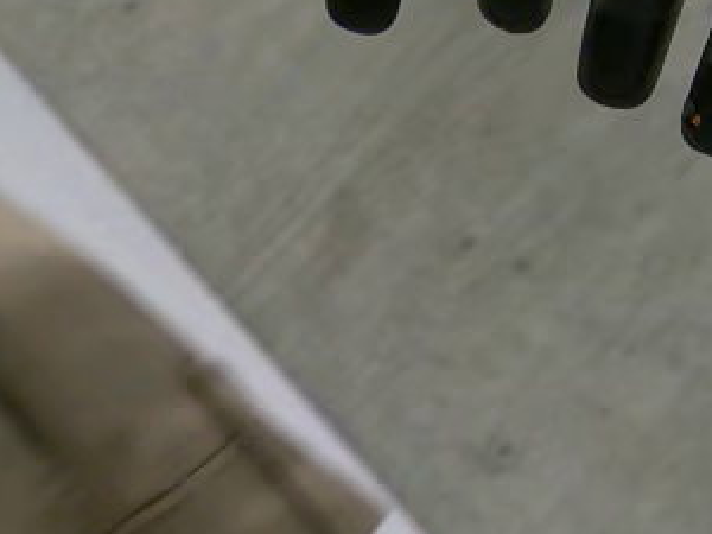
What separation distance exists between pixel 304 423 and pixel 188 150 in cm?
22.2

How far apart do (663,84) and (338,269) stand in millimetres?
234

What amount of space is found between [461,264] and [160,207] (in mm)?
230

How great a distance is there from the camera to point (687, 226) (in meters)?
0.569

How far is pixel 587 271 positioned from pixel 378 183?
14.9 cm

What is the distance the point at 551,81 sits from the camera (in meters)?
0.602

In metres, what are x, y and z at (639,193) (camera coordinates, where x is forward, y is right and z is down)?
(0.579, 0.172, -0.044)

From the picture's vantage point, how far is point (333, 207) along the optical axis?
64.7 centimetres

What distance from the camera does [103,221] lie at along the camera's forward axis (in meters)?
0.615

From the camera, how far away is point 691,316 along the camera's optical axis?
56.3 centimetres

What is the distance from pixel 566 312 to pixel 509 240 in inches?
2.28

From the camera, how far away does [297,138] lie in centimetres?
65.9

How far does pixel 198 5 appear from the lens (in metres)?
0.692

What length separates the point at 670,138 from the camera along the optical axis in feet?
1.888

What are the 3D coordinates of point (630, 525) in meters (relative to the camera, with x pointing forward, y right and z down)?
(0.566, 0.169, 0.159)

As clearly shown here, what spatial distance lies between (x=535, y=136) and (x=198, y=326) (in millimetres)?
246

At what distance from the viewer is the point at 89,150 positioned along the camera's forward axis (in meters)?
0.715

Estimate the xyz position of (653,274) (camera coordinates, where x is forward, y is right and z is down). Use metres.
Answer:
(0.573, 0.180, 0.005)
